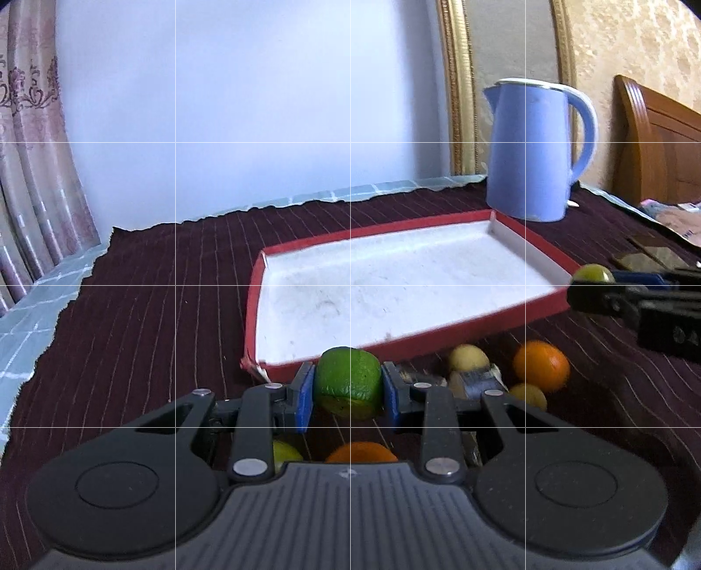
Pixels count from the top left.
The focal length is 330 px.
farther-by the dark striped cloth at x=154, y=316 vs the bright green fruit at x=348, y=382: 21.5 cm
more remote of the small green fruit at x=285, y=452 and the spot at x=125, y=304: the spot at x=125, y=304
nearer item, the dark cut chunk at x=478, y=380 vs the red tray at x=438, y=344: the dark cut chunk
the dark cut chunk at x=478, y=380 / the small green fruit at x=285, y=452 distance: 12.6 cm
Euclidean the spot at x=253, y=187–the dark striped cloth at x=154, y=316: 67.2 cm
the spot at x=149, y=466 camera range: 5.3 cm
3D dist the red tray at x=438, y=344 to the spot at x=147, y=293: 38.1 cm
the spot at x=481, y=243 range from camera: 40.4 cm
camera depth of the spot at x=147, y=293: 39.6 cm
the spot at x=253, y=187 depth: 92.2 cm
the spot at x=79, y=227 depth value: 89.5 cm
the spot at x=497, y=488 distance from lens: 5.0 cm
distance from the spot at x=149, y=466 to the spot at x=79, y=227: 130.1 cm
